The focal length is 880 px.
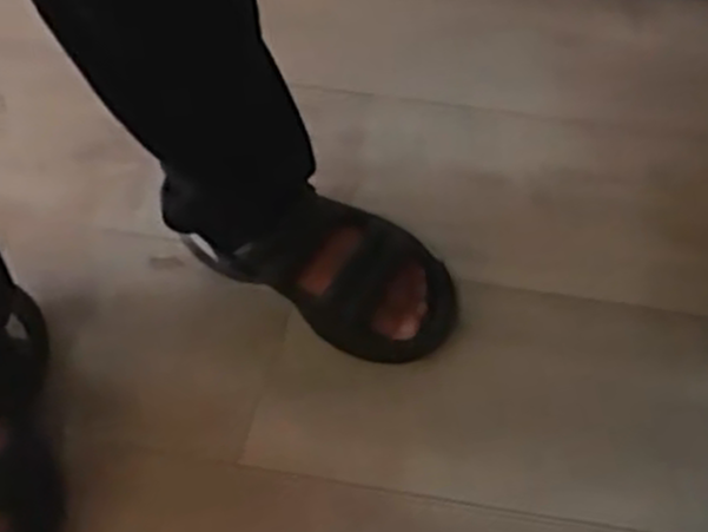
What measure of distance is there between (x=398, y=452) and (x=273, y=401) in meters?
0.119

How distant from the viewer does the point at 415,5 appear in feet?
3.144

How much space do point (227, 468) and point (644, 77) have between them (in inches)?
21.26

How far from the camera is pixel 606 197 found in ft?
2.674

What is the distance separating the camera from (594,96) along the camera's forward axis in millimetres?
876

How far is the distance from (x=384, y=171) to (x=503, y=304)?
18.2cm

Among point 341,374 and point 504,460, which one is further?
point 341,374

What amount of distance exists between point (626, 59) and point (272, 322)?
43.8 cm

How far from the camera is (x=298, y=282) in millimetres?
764

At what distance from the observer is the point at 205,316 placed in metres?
0.840

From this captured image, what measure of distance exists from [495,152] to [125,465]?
0.423 meters

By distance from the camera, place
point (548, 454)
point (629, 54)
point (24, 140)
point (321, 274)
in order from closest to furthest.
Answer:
point (548, 454)
point (321, 274)
point (629, 54)
point (24, 140)

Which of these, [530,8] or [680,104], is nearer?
[680,104]

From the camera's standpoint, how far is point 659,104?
845mm

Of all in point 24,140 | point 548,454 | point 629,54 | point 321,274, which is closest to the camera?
point 548,454

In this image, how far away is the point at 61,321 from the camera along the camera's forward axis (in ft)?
2.866

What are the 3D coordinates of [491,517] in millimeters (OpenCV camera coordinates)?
(108, 197, 680)

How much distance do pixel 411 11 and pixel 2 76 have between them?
1.382 feet

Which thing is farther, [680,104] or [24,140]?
[24,140]

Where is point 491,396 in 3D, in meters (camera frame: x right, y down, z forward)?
(0.115, 0.109, 0.726)

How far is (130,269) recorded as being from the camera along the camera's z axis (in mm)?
890

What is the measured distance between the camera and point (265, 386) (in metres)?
0.791

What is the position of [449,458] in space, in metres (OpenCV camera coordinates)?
(0.078, 0.155, 0.711)
